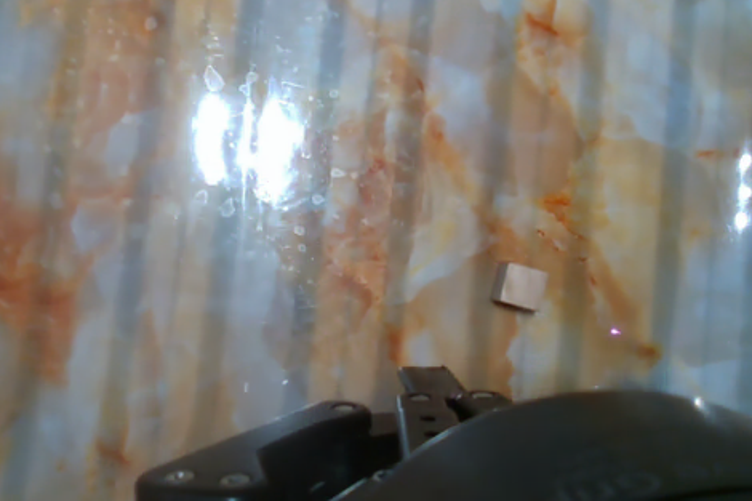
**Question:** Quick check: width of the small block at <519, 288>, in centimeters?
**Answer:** 2.3 centimeters

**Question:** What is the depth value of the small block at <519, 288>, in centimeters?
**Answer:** 35.1 centimeters

